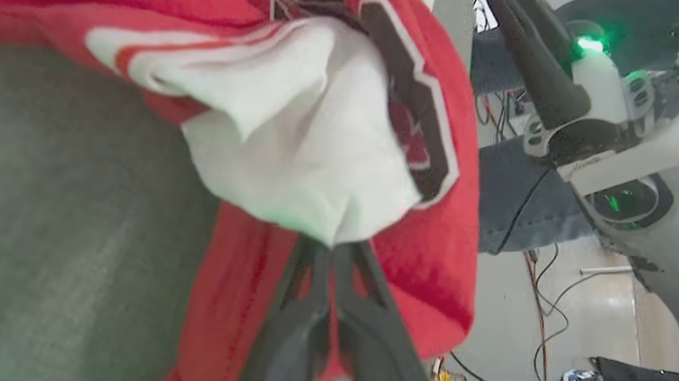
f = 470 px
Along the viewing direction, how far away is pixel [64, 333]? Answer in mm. 121 mm
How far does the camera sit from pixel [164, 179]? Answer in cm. 14.8 cm
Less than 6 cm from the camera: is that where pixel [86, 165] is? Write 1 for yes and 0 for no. 0
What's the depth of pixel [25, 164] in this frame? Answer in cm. 11.7 cm
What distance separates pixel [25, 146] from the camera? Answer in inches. 4.6 in
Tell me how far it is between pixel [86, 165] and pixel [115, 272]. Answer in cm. 3.1 cm
